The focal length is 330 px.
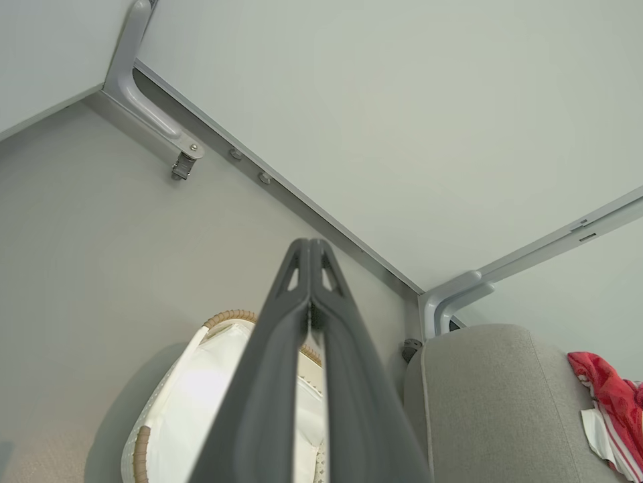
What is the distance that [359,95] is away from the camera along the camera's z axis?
63.7 centimetres

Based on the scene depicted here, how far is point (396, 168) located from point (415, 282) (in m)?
0.375

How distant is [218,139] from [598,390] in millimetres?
915

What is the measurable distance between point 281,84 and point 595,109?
58.7 centimetres

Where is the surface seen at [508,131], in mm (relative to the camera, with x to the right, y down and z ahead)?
(367, -215, 648)

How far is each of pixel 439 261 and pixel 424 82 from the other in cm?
46.8

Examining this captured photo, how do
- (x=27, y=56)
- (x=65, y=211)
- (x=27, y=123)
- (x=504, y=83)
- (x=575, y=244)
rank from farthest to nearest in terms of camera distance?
(x=575, y=244) > (x=504, y=83) > (x=65, y=211) > (x=27, y=123) > (x=27, y=56)

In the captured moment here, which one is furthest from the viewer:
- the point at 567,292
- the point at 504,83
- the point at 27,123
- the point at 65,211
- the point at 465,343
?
the point at 567,292

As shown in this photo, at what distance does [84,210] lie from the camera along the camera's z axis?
504 millimetres

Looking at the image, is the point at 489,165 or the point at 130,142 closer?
the point at 130,142

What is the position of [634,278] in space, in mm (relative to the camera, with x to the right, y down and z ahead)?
(791, 93, 842)

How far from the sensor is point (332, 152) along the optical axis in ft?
2.375

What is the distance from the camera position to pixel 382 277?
39.75 inches

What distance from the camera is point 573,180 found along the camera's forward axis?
69.7 centimetres

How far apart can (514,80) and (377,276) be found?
0.592 meters

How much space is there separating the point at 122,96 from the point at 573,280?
1.129 metres

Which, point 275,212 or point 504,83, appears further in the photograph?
point 275,212

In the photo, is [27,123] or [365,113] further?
[365,113]

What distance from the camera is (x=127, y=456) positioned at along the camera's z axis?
0.314 m

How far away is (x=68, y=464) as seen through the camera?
0.350 m

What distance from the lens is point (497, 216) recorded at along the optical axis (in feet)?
2.555

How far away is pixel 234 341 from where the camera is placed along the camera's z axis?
439 millimetres

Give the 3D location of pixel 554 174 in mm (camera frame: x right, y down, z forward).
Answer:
(487, -139, 694)
